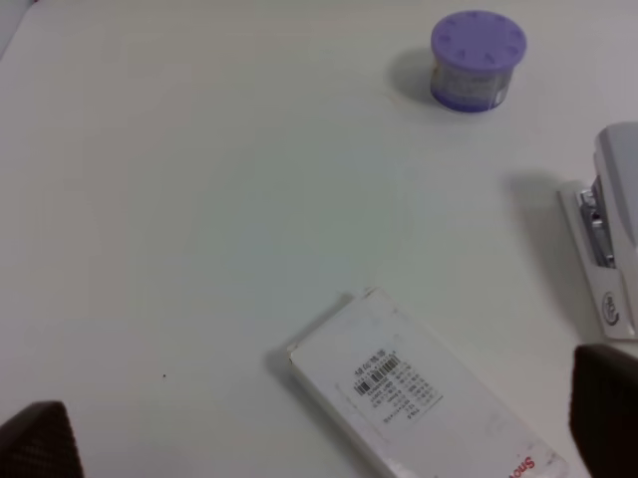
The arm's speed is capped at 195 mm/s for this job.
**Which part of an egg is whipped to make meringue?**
The egg white

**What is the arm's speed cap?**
The arm's speed is capped at 195 mm/s.

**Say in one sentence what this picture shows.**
A few small items sit on a plain pale tabletop, with dark gripper tips showing at the lower corners.

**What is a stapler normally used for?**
It is used to fasten sheets of paper together with staples.

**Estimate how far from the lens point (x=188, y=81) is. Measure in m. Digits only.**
0.554

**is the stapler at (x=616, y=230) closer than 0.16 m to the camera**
No

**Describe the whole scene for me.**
A pale, mostly bare tabletop holds a round container with a purple top, a stapler at the right edge and a white box with a printed barcode near the bottom. The dark tips of a gripper poke in from the lower left and lower right.

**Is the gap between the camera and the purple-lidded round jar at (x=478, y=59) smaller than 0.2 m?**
No

